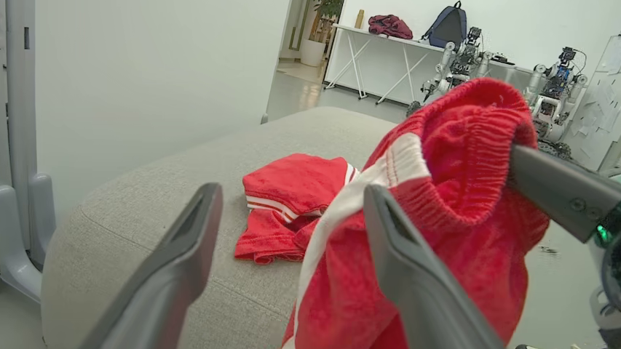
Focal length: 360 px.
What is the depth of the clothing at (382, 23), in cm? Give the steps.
Real size ≈ 44.2 cm
Edges: (368, 21), (409, 28)
Apparent size = sqrt((409 - 368)^2 + (28 - 21)^2) = 42 px
Depth = focal length * real size / apparent size = 360 * 44.2 / 42 = 378.9 cm
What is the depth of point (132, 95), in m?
0.79
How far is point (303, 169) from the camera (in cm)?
43.2
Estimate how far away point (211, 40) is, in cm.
98.2
